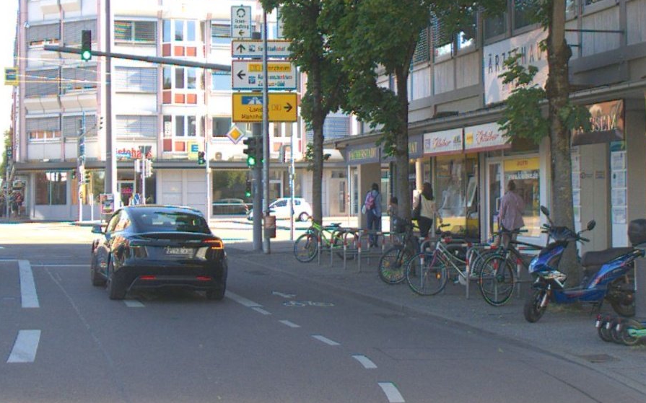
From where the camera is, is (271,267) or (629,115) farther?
(271,267)

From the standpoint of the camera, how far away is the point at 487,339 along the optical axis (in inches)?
530

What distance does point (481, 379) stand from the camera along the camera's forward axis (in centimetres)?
1011

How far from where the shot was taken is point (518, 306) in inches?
648

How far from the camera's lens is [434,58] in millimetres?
33286

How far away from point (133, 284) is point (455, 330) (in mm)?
5113

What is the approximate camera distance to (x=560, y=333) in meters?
13.6

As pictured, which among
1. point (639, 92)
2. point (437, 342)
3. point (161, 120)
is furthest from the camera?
point (161, 120)

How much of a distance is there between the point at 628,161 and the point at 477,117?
3869 mm

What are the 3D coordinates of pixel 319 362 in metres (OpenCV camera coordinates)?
(-0.03, 1.47, 11.22)

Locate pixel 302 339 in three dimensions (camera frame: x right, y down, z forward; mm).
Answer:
(-242, 1505, 13315)

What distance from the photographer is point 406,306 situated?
17.3 m

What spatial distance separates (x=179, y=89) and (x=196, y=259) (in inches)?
2383

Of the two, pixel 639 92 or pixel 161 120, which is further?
pixel 161 120

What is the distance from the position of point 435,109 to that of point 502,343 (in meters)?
20.7

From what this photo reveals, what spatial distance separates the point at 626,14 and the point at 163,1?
56.9 meters

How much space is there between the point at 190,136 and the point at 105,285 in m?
57.2

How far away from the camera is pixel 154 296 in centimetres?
1911

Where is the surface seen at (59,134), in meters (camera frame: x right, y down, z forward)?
(-17.44, -4.22, 76.77)

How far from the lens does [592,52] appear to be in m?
24.2

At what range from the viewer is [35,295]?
746 inches

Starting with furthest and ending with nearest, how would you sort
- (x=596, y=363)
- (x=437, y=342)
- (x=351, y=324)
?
1. (x=351, y=324)
2. (x=437, y=342)
3. (x=596, y=363)
